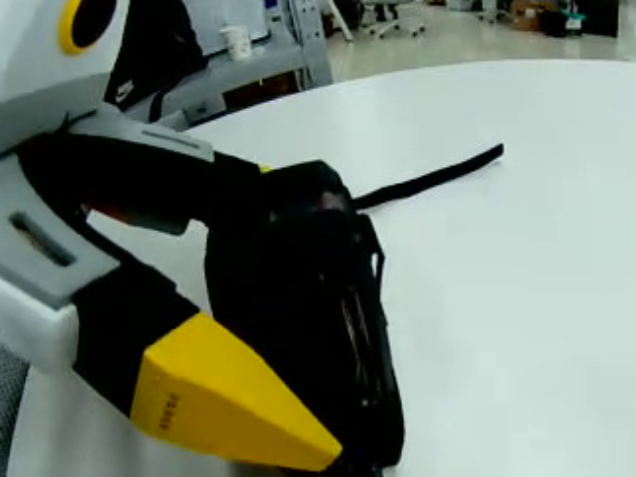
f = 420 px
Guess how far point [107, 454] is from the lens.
~152 millimetres
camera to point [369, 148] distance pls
~311 millimetres
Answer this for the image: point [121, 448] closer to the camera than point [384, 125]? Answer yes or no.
yes
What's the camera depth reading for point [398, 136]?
~319 millimetres
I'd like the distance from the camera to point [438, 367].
~153 millimetres
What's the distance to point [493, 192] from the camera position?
~238 millimetres
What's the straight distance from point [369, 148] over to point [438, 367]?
~198 millimetres
